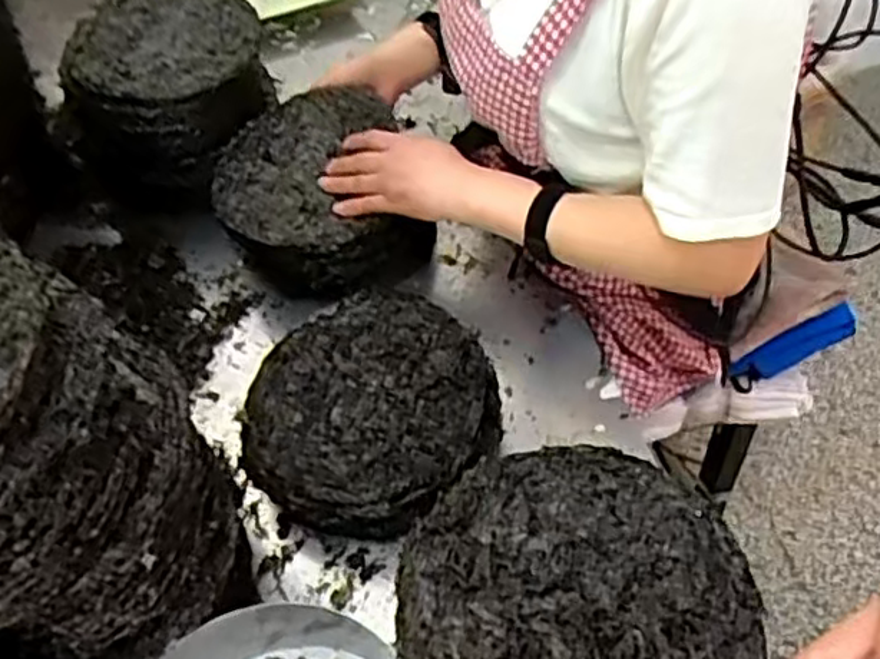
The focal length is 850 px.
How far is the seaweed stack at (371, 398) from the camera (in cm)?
71.8
